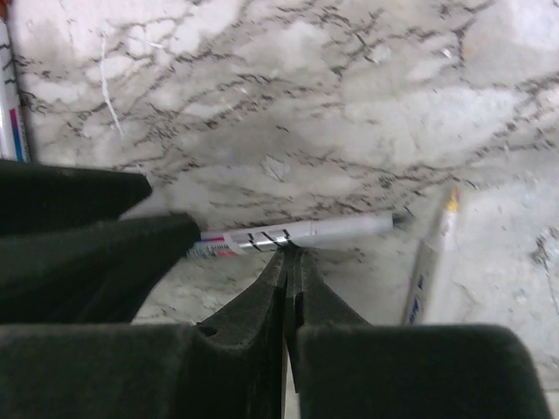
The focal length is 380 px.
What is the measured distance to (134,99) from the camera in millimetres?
165

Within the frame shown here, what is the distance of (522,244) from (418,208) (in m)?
0.037

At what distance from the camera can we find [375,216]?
0.453ft

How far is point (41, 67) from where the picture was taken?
179 millimetres

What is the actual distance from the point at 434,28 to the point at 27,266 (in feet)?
0.443

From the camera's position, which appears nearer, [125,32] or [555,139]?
[555,139]

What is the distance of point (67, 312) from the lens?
0.377 ft

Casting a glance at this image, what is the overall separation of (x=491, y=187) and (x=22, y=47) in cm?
20.8

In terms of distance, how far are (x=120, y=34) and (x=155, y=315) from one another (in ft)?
0.411

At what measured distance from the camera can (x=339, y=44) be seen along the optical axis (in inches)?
5.20

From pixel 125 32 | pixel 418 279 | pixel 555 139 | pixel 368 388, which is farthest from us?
pixel 125 32

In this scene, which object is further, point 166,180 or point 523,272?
point 166,180

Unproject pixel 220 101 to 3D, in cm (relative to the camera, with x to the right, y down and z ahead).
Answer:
(-2.3, -4.2, 15.2)

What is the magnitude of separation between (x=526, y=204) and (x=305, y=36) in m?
0.097

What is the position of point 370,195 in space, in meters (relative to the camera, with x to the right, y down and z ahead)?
(0.034, -0.005, 0.138)

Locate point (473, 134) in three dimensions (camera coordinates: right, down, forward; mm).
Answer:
(65, -25, 122)

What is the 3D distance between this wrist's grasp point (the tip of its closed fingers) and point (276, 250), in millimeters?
9

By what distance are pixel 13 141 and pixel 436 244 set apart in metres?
0.190

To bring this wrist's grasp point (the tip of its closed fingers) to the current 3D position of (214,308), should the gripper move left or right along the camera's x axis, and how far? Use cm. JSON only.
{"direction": "left", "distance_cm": 3.4}

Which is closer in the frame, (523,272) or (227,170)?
(523,272)

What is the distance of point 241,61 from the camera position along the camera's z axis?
0.146m

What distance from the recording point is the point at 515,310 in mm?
127

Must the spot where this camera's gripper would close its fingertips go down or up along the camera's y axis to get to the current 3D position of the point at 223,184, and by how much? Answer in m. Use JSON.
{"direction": "up", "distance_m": 0.030}

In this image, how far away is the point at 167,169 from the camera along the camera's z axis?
0.166m

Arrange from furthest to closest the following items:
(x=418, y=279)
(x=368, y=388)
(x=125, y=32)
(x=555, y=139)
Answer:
(x=125, y=32)
(x=418, y=279)
(x=555, y=139)
(x=368, y=388)

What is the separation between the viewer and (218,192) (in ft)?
0.523

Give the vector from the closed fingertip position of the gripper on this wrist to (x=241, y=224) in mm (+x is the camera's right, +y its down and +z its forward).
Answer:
(-21, -13, 10)
